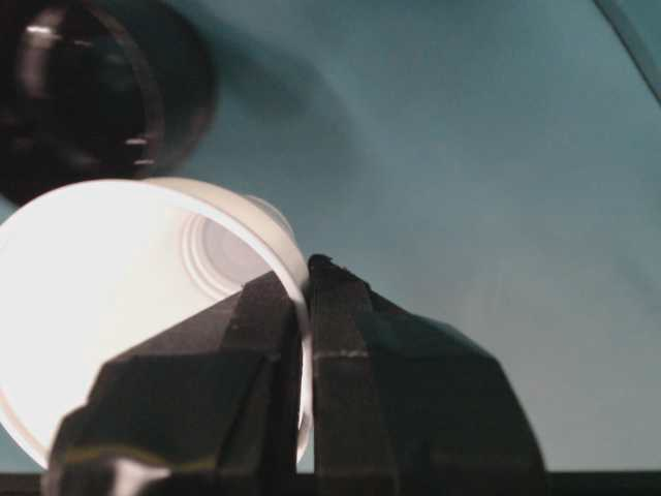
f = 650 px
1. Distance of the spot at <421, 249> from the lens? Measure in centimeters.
Estimated at 26.6 centimeters.
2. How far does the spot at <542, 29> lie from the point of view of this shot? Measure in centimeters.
Roughly 22.8 centimeters from the viewpoint.
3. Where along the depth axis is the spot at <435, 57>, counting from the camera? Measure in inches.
I'd say 9.3 inches.
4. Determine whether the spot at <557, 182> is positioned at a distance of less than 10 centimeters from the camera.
no
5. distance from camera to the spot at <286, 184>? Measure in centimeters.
26.2 centimeters or so.
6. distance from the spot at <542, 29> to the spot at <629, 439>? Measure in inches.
They're about 7.2 inches apart.
